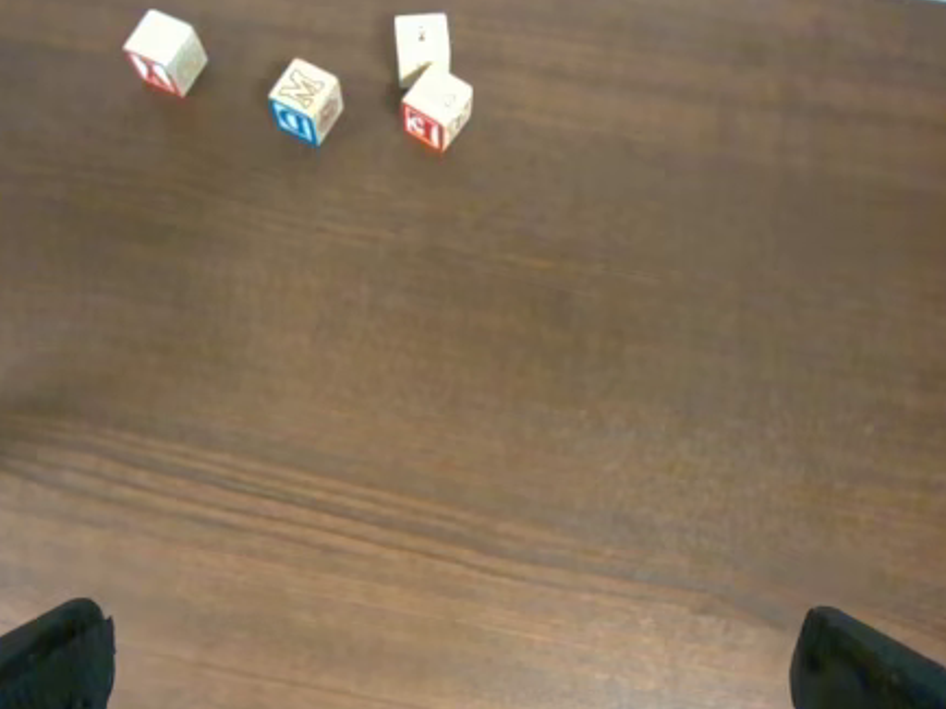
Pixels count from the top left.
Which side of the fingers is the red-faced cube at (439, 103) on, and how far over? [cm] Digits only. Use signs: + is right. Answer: -0.8
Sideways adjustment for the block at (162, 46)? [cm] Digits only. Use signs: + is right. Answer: -17.1
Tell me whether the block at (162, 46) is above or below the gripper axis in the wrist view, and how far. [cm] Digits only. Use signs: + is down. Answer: -7.9
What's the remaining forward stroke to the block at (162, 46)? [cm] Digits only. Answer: 38.3
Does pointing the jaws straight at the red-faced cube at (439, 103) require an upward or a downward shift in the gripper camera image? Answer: up
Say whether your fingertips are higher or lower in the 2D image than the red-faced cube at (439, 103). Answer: lower
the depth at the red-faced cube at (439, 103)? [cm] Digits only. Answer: 40.7
